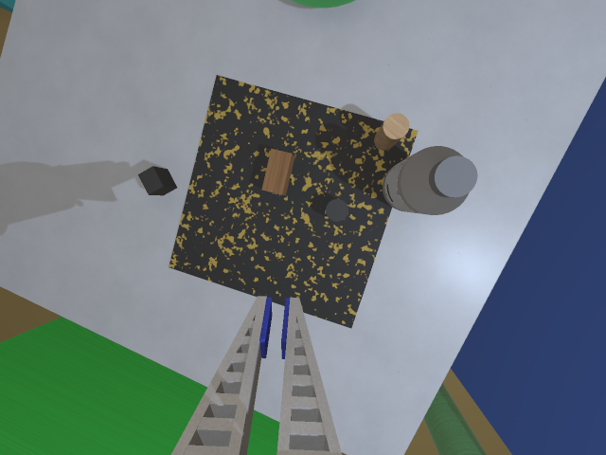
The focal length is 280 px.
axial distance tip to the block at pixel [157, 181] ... 220 millimetres
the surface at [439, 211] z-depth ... 245 millimetres
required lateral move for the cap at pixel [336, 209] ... Right
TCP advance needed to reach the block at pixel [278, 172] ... 219 millimetres
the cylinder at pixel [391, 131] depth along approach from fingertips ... 200 millimetres
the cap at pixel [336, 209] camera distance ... 322 millimetres
